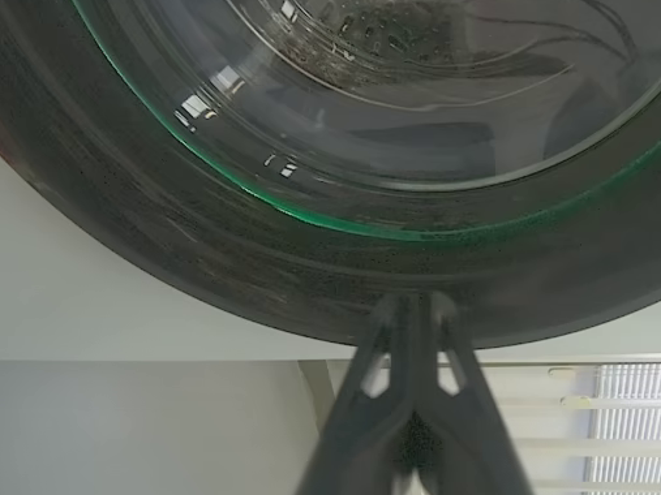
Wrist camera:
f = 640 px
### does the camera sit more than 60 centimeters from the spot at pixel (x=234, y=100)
nope

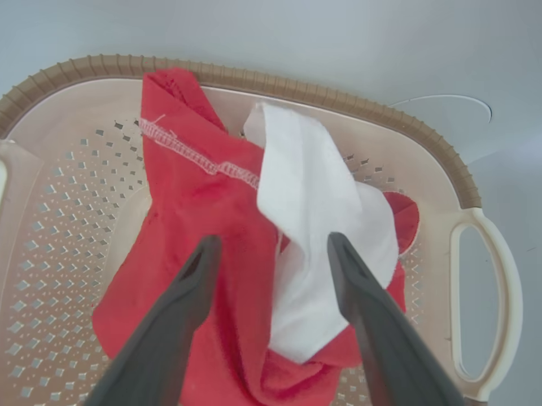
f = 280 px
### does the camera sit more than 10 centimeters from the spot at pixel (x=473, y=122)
yep

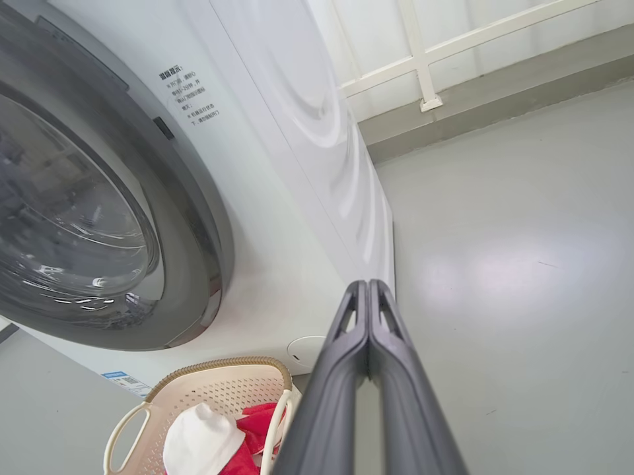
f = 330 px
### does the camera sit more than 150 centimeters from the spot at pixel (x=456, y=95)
nope

